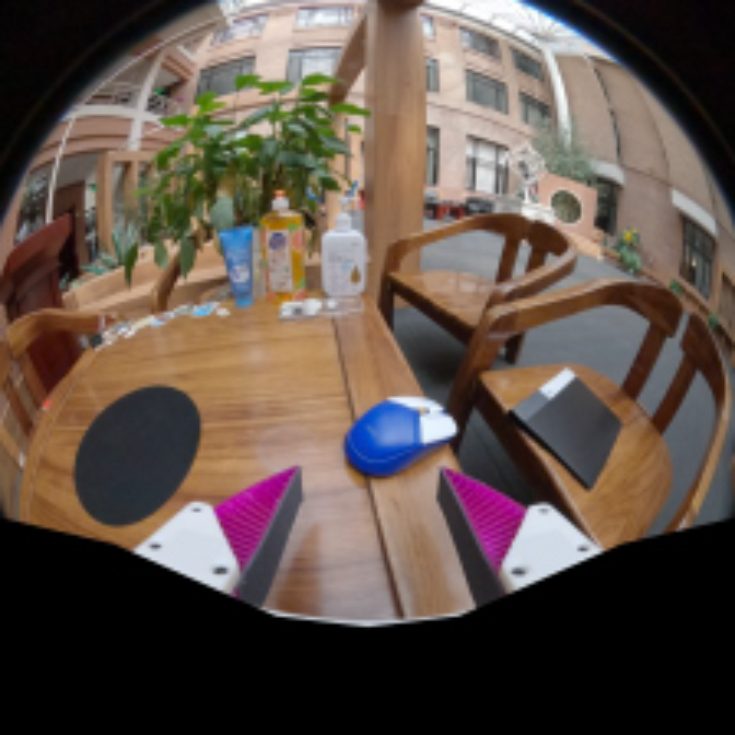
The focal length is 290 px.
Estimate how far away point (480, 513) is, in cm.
10.5
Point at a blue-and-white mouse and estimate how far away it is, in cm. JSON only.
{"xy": [401, 434], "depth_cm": 23.3}
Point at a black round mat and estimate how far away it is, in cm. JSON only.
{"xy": [136, 454], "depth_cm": 22.4}
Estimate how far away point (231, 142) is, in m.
0.627
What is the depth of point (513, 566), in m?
0.062
